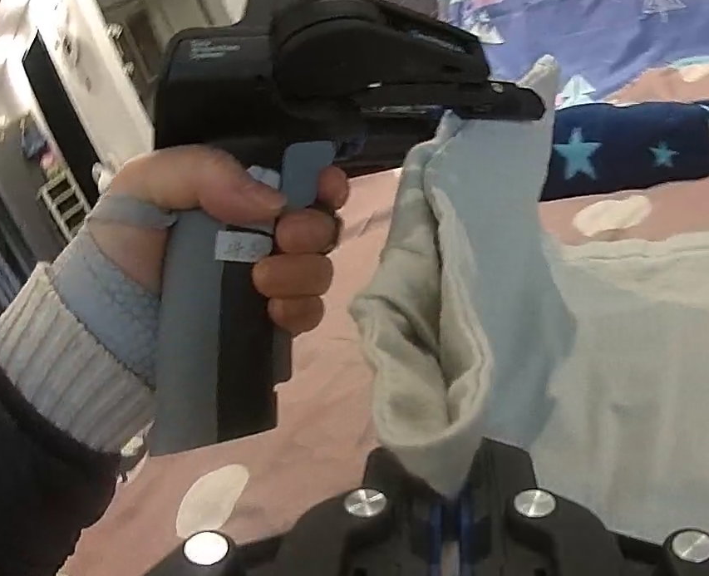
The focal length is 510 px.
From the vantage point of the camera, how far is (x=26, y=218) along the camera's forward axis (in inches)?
154.48

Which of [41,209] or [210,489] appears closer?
[210,489]

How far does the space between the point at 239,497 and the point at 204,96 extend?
261 mm

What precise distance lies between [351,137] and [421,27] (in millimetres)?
49

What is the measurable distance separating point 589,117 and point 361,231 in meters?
0.346

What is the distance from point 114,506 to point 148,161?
365 millimetres

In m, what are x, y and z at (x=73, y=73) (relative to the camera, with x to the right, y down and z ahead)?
(-2.061, -1.456, 3.007)

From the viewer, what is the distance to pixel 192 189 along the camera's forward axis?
158 millimetres

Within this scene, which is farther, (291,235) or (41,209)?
(41,209)

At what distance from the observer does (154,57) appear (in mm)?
3650

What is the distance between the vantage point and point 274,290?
0.167 m

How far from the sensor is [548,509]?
0.077m

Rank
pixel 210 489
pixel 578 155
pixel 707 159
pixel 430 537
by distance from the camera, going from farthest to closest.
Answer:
pixel 578 155
pixel 707 159
pixel 210 489
pixel 430 537

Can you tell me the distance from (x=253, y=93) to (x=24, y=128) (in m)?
4.903

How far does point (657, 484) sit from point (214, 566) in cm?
19.5

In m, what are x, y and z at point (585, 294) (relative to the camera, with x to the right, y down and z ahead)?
(0.152, 0.005, 0.315)

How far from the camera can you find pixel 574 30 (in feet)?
3.091

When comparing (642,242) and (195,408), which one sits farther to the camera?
(642,242)

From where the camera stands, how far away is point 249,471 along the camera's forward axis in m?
0.336

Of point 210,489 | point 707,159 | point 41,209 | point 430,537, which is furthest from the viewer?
point 41,209

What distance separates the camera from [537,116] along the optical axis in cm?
23.9

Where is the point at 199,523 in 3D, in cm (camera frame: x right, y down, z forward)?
(-11.3, 16.1, 31.8)

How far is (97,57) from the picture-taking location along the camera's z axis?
277.6 cm
